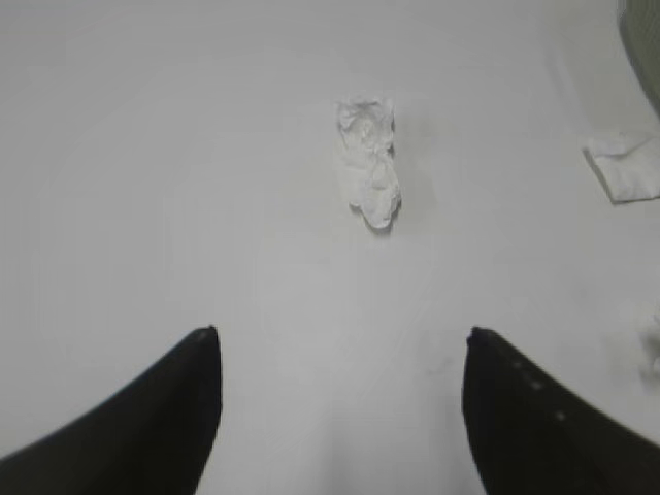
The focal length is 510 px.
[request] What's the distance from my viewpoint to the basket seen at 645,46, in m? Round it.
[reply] 0.37 meters from the camera.
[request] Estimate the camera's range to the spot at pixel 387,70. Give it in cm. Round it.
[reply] Maybe 39 centimeters.
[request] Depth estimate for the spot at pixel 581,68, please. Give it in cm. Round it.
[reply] Roughly 38 centimeters from the viewpoint.
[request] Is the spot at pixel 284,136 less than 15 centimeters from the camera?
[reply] no
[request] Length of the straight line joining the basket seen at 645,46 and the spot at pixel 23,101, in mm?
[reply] Roughly 468 millimeters in a straight line.
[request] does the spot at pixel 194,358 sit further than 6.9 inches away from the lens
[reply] no
